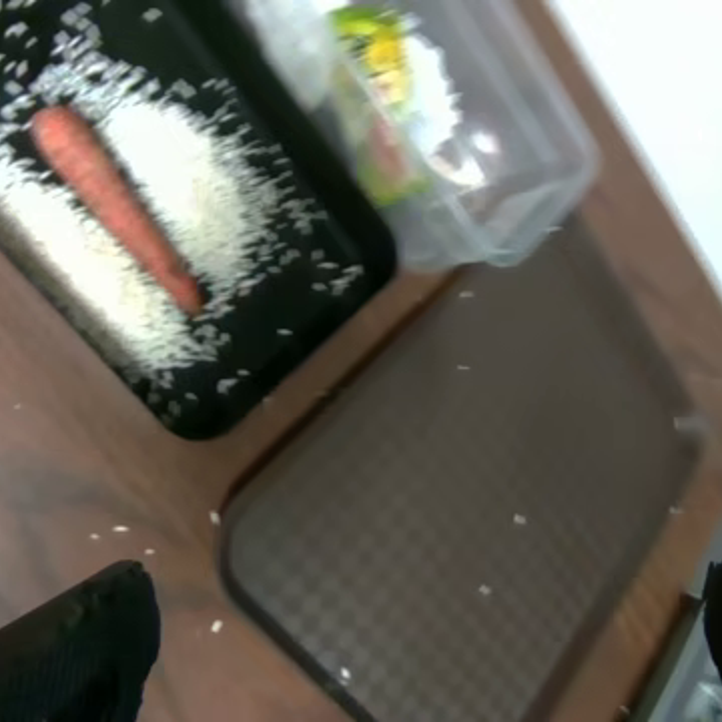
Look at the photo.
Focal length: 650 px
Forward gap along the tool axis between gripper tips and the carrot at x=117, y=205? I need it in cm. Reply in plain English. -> The axial distance from the jaws to the carrot at x=117, y=205 is 29.5 cm.
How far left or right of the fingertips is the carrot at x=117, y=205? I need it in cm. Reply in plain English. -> The lateral offset of the carrot at x=117, y=205 from the gripper fingertips is 17.4 cm to the left.
